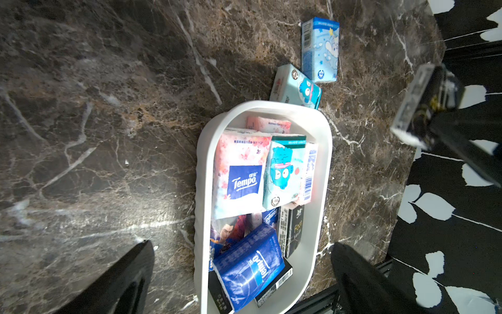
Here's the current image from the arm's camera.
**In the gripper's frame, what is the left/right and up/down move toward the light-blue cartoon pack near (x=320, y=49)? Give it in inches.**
3.8 inches to the right, then 3.8 inches up

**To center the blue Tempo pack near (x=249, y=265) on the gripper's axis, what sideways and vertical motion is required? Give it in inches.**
0.1 inches to the right, then 3.6 inches down

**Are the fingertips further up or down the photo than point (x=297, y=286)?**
up

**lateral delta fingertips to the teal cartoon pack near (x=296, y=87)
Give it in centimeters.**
6.1 centimeters to the right

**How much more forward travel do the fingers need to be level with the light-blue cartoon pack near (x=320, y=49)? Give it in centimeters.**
~20.1 centimeters

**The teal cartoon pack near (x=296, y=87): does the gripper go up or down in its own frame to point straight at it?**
up

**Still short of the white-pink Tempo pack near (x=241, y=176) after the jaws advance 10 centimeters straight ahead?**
no

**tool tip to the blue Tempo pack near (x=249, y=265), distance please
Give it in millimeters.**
~105 millimeters

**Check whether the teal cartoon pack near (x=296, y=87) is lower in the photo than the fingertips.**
no

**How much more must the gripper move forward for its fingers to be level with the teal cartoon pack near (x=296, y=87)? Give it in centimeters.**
~16.3 centimeters

